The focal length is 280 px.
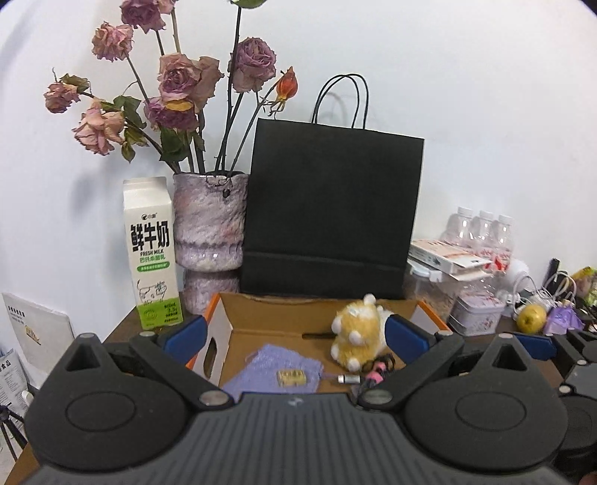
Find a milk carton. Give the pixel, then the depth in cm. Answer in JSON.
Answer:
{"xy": [151, 253], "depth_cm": 36.6}

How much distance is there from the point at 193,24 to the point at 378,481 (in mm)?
642

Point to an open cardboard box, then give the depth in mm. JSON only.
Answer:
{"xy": [284, 310], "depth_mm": 413}

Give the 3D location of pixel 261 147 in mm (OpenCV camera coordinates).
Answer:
(-50, -145, 379)

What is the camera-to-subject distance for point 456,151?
472 millimetres

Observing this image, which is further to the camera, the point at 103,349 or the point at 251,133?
the point at 251,133

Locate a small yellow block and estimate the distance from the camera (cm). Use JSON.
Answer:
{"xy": [290, 377], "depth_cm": 30.8}

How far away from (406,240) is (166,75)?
1.281 feet

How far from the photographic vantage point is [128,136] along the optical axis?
30.9 cm

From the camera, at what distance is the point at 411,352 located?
0.351ft

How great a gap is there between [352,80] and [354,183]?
0.218m

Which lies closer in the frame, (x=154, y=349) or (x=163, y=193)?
(x=154, y=349)

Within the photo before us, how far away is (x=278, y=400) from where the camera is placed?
5.9 cm

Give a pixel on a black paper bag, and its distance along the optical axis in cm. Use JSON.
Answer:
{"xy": [331, 208], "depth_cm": 40.0}

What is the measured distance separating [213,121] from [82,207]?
1.216 ft

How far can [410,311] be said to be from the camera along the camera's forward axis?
1.402 ft

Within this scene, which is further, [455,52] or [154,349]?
[455,52]

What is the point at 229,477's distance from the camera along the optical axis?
0.035m

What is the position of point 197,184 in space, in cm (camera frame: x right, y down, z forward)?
(-13.9, -9.1, 36.7)

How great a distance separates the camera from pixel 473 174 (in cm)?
48.4

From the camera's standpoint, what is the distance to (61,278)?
1.809 ft
